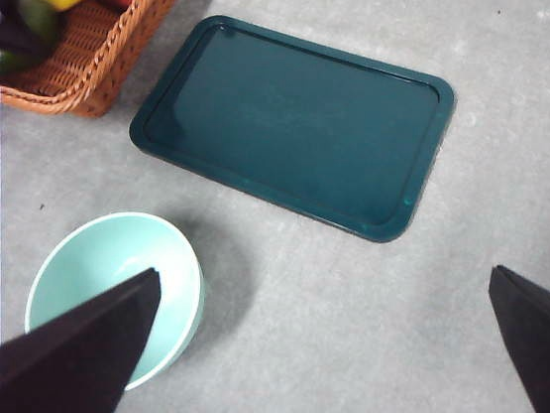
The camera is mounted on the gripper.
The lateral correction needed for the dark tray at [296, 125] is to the left.
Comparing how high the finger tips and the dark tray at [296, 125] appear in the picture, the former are lower.
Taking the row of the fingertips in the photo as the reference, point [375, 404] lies below it.
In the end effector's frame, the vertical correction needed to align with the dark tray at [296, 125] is 3.5 cm down.
